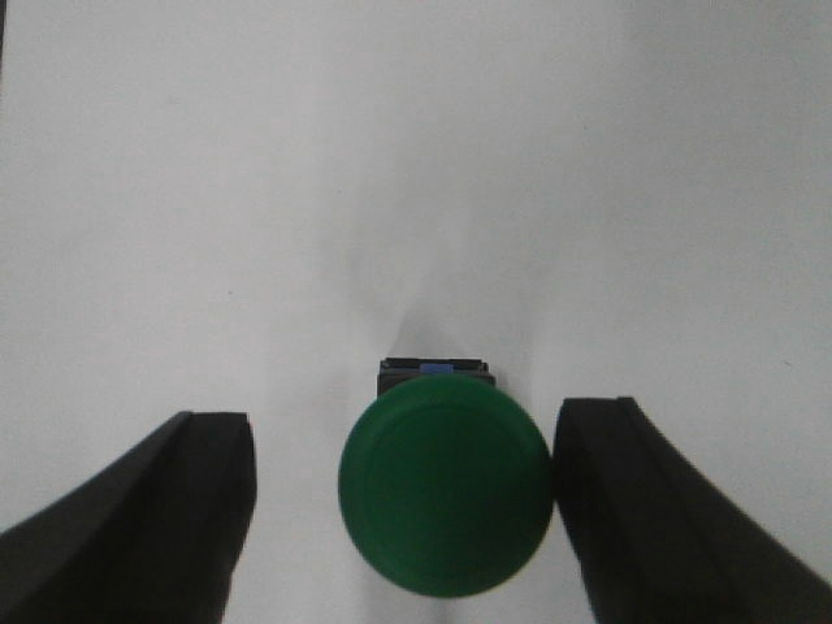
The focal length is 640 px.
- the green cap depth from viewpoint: 11.3 centimeters
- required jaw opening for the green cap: 3.8 centimeters
